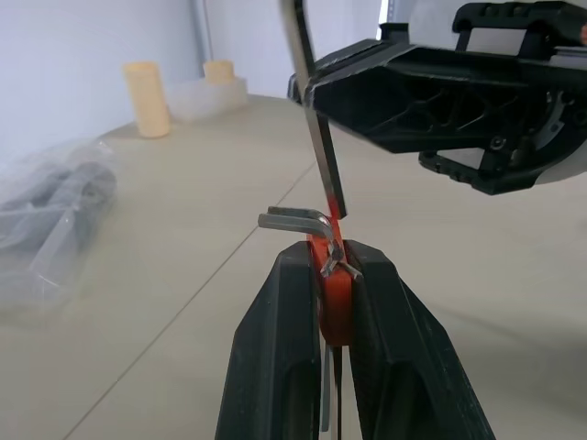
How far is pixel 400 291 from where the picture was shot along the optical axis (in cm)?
7.2

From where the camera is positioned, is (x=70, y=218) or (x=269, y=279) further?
(x=70, y=218)

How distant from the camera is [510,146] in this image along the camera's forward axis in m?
0.111

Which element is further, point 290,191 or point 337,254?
point 290,191

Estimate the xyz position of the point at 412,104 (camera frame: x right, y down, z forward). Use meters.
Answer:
(0.030, -0.030, 0.094)

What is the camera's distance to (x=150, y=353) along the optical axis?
0.942 feet

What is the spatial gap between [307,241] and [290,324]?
0.035 m

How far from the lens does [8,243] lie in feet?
1.186

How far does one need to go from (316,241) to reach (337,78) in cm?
4.1

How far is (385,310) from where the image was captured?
0.067 meters

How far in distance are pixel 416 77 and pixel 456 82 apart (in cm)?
1.2

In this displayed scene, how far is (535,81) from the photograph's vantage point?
0.325ft

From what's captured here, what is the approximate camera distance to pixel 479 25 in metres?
0.109

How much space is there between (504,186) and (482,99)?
37mm

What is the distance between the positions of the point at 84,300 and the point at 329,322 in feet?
1.080

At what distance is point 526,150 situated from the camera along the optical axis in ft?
0.371

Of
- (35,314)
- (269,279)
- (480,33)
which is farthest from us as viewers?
(35,314)

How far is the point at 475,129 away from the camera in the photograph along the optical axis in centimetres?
10.4

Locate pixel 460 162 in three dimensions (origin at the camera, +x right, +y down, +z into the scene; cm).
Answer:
(5.8, -2.1, 12.6)

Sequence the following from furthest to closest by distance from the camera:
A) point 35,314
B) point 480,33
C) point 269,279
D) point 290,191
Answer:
point 290,191, point 35,314, point 480,33, point 269,279

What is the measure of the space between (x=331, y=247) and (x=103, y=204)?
0.438 meters

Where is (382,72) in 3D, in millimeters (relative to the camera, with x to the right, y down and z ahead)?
(21, -36, 87)

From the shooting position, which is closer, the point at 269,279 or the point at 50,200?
the point at 269,279
